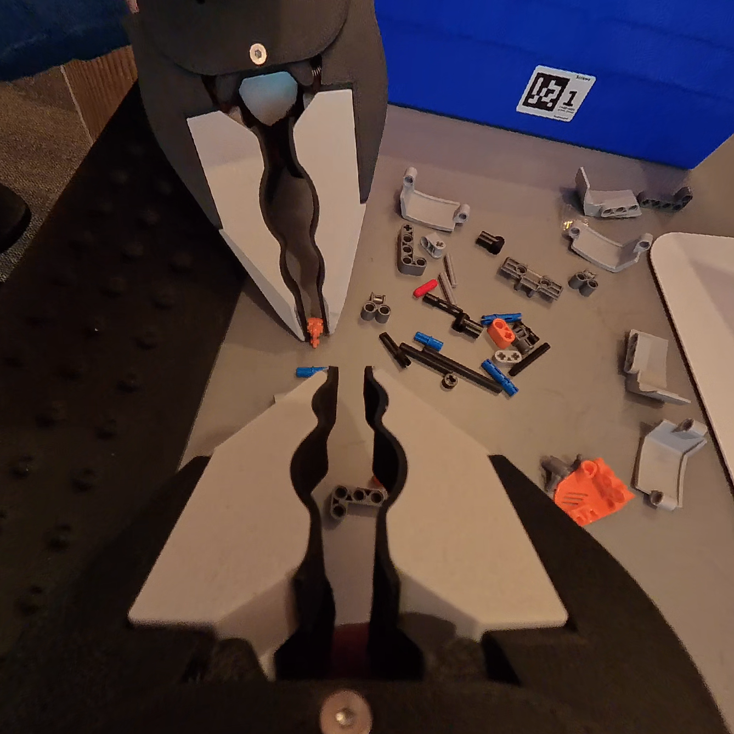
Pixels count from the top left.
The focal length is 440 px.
(1) Hey, which is nearer the camera, the spot at 206,661 or the spot at 695,347?
Solution: The spot at 206,661
(2) Calculate the distance from the spot at 425,306 to the spot at 158,387. Measure in millimetres.
Solution: 148 mm
(3) Taking the spot at 158,387 as the closer one, how much farther is the spot at 425,306? Measure in millimetres.
Solution: 74 mm
(4) what is distance of the spot at 57,188 to the camera
Measure in millimetres.
Solution: 1235 mm
